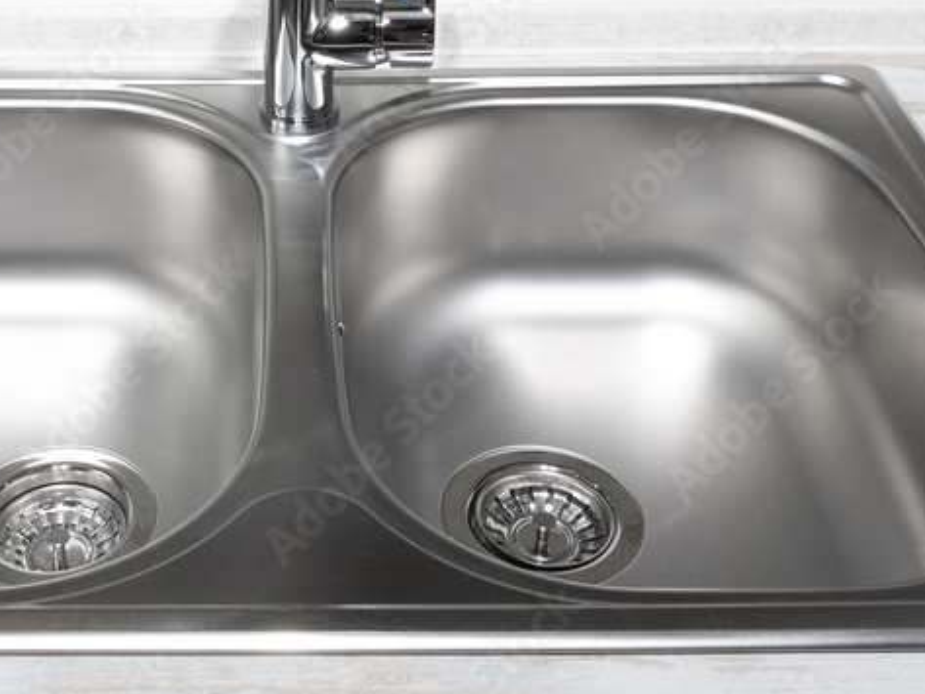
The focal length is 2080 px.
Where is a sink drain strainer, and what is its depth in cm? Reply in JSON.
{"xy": [544, 513], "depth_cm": 107.0}
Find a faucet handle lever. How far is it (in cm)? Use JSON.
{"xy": [415, 12], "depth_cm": 109.1}
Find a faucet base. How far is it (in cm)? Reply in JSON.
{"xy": [296, 49], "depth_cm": 112.1}
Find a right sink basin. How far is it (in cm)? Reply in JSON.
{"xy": [667, 348], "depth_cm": 115.5}
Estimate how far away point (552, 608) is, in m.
0.849
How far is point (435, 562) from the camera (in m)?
0.874
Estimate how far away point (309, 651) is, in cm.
83.7
